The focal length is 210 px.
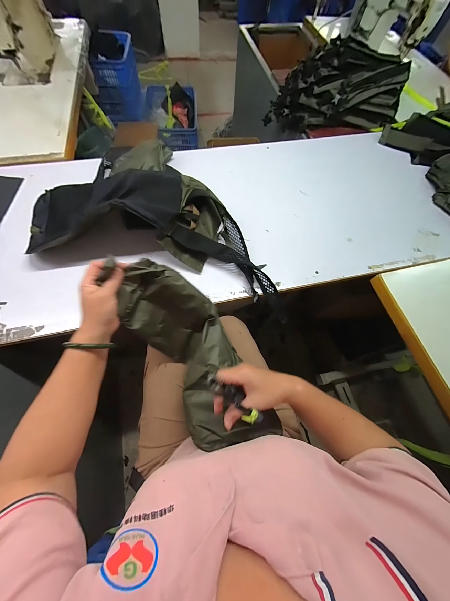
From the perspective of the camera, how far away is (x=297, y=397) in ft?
1.123

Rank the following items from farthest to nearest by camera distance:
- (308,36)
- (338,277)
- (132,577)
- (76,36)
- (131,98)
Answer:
(131,98) > (308,36) > (76,36) > (338,277) > (132,577)

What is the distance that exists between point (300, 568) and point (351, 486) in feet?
0.351

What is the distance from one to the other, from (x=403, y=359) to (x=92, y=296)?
1.099 m

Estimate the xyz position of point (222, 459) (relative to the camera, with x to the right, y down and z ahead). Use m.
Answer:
(-0.004, 0.218, 0.291)

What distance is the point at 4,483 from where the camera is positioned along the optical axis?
0.782 ft

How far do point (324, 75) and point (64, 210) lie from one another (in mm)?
1002

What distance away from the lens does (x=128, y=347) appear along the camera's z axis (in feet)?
3.587

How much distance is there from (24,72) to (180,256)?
1119 mm

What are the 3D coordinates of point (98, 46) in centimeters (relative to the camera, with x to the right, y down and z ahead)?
(-77.1, -154.4, 128.8)

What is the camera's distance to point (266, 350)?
3.313ft

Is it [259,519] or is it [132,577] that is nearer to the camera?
[132,577]

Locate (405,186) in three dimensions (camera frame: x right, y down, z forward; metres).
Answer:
(0.668, -0.421, 0.783)

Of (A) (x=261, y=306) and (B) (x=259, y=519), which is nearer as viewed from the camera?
(B) (x=259, y=519)

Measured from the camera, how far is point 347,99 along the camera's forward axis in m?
0.784

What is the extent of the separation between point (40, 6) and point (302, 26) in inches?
53.67

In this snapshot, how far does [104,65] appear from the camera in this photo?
127.8 centimetres

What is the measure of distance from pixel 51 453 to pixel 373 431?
0.453m

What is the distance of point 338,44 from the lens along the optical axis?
29.38 inches

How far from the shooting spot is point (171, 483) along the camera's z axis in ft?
0.843

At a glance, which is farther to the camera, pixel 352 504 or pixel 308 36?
pixel 308 36

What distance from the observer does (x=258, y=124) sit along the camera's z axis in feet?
3.970

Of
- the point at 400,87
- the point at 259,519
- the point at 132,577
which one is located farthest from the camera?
the point at 400,87
